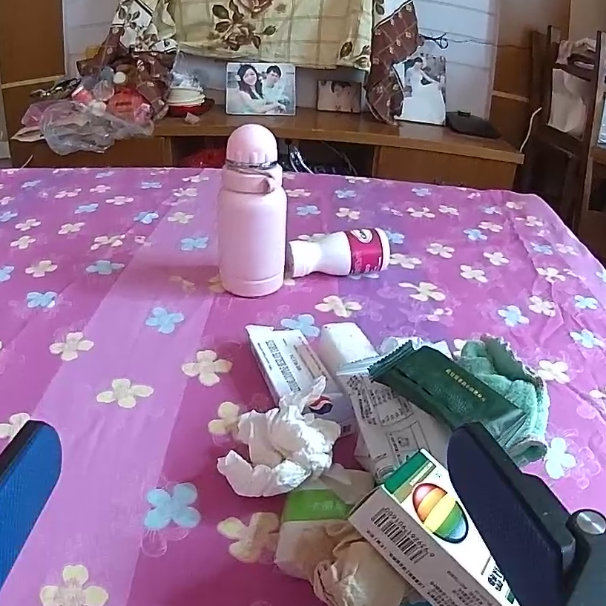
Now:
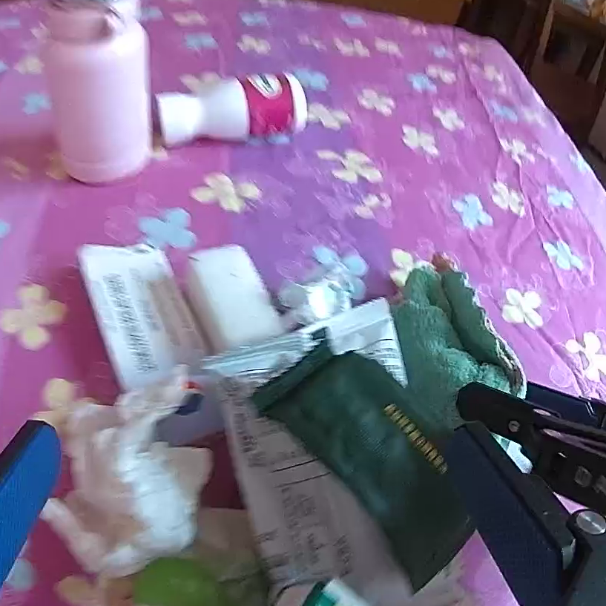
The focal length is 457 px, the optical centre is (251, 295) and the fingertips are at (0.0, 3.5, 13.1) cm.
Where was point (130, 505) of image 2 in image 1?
[293, 434]
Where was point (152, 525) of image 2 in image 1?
[307, 445]
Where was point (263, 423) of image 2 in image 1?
[376, 398]
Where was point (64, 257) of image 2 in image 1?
[227, 336]
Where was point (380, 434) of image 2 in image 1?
[444, 382]
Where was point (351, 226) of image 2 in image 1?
[425, 326]
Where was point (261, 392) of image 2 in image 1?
[376, 368]
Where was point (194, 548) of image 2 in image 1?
[328, 481]
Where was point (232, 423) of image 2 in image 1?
[356, 403]
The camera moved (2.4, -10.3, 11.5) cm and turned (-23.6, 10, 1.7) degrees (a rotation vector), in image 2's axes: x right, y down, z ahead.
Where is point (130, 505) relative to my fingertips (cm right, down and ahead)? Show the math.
Same point in image 1: (293, 434)
Lens distortion: large, but it has little effect on this depth
With the camera's turn undone = (293, 434) rotated by (23.6, -10, -1.7) degrees = (213, 241)
Shift in y = 241 - 505 = -264 px
Pixels from centre = 241 - 295 = -54 px
Depth = (focal length * move down - pixels from centre * move ahead) / shift = (457 * (-10.3) - (-54) * 11.5) / (-264) = (-4707.1 - (-621)) / (-264) = -4086.1 / (-264) = 15.5 cm
Right of the camera ~ -4.6 cm
Down from the camera ~ 7.9 cm
Offset = (right, down, depth) - fingertips = (-4.6, 7.9, 15.5) - (0.0, 3.5, 13.1) = (-4.6, 4.4, 2.4) cm
Between the fingers? no
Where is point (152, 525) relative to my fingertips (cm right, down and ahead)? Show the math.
Same point in image 1: (307, 445)
Lens distortion: large, but it has little effect on this depth
With the camera's turn undone = (307, 445) rotated by (23.6, -10, -1.7) degrees = (227, 250)
Shift in y = 250 - 525 = -275 px
Pixels from centre = 250 - 295 = -45 px
Depth = (focal length * move down - pixels from centre * move ahead) / shift = (457 * (-10.3) - (-45) * 11.5) / (-275) = (-4707.1 - (-517.5)) / (-275) = -4189.6 / (-275) = 15.2 cm
Right of the camera ~ -3.7 cm
Down from the camera ~ 8.6 cm
Offset = (right, down, depth) - fingertips = (-3.7, 8.6, 15.2) - (0.0, 3.5, 13.1) = (-3.7, 5.1, 2.1) cm
Between the fingers? no
